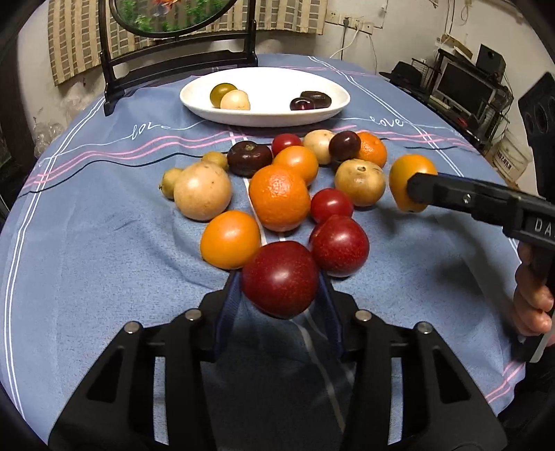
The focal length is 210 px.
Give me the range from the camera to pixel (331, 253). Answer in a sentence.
I'd estimate 11 centimeters.
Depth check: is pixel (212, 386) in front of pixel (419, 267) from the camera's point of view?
yes
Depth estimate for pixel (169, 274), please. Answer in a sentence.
It's 12 centimeters away.
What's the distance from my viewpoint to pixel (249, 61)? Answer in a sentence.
It's 40 centimeters away.
